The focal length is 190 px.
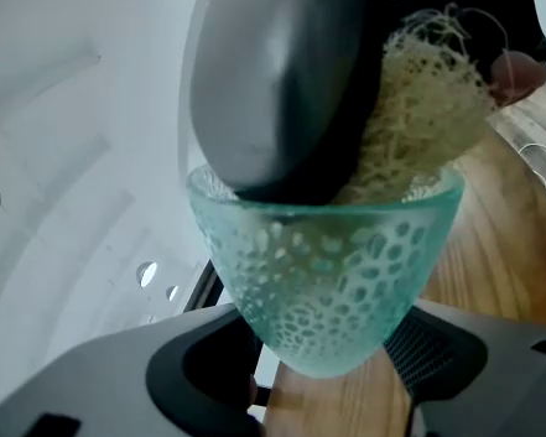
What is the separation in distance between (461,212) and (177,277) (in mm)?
6020

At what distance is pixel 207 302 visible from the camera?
0.532m

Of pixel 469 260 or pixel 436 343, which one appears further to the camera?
pixel 469 260

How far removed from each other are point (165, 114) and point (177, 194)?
144.3 centimetres

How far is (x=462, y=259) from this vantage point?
14.9 centimetres

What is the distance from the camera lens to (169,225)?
12.812 feet

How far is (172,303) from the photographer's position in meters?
4.776

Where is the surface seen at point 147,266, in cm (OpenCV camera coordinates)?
(-223.9, 84.7, 313.1)

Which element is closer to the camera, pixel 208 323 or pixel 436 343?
pixel 436 343

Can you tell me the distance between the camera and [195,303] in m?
0.521

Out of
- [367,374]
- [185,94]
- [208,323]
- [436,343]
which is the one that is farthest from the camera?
[185,94]

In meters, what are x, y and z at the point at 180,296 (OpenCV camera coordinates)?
(-2.643, 2.149, 4.996)

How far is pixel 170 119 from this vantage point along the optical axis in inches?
73.59

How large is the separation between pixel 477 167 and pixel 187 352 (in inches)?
13.76

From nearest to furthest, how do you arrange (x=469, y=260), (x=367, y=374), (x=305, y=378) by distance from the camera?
(x=469, y=260), (x=367, y=374), (x=305, y=378)

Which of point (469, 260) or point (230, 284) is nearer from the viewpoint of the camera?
point (230, 284)

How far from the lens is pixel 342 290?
0.131 ft

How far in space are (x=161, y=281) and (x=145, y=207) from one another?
2.163 metres

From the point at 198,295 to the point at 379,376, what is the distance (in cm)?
50.2

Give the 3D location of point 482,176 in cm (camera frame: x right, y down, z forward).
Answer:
(27.8, -5.7, 15.1)

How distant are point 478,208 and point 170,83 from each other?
7.412ft

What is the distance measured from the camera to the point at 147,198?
3309mm

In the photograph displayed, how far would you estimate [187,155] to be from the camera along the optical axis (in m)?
2.489
